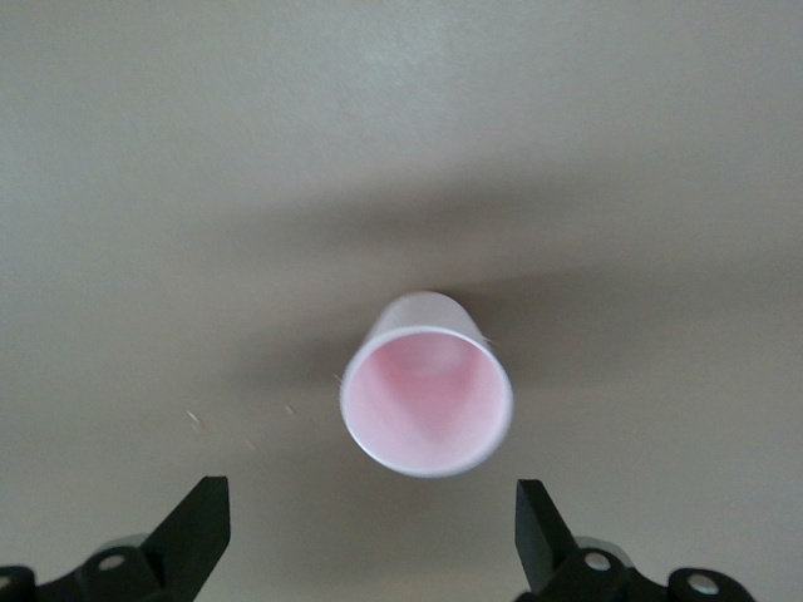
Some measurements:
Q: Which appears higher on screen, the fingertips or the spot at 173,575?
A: The fingertips.
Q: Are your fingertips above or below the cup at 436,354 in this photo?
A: Below.
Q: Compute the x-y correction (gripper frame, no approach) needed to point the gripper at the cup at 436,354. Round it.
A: 3 cm to the right, 2 cm up.
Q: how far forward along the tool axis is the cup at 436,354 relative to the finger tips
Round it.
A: 14 cm.
